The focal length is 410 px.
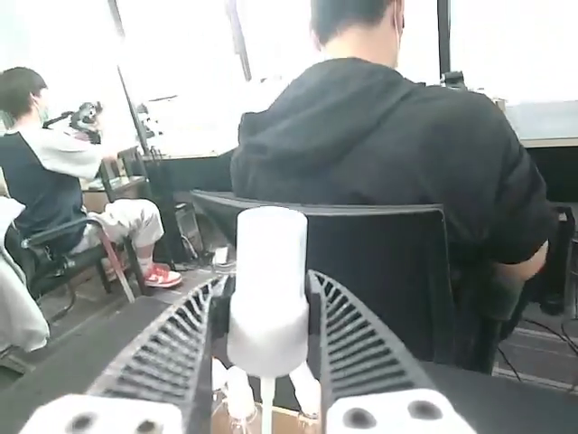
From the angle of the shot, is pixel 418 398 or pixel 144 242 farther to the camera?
pixel 144 242

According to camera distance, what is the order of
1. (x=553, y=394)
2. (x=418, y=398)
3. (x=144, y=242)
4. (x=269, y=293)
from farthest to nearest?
(x=144, y=242), (x=553, y=394), (x=269, y=293), (x=418, y=398)

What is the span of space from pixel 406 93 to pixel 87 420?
1.812 feet

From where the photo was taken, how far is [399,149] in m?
0.53

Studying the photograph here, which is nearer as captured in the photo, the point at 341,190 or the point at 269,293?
the point at 269,293

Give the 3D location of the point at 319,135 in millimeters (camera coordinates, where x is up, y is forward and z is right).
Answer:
(119, 588, 33)

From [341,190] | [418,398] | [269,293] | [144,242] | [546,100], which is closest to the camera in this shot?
[418,398]

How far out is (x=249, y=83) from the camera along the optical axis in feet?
7.81

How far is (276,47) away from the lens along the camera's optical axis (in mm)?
2223

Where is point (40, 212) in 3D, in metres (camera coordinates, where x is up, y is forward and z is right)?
(0.023, 1.787, -1.120)

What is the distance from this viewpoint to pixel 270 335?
120mm

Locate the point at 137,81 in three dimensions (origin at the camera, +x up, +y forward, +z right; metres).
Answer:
(0.886, 2.675, -1.038)

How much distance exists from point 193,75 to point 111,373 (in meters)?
2.67

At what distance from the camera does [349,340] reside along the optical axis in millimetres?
99

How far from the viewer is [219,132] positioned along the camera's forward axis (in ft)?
8.28

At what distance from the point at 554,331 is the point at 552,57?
1.02m

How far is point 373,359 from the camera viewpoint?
92 millimetres

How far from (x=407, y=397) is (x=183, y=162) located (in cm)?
242.8

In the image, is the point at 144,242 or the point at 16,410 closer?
the point at 16,410

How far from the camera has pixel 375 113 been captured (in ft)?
1.82

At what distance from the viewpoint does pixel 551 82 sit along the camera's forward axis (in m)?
1.56

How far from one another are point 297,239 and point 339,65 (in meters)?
0.54

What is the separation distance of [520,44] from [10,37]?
2.77 metres
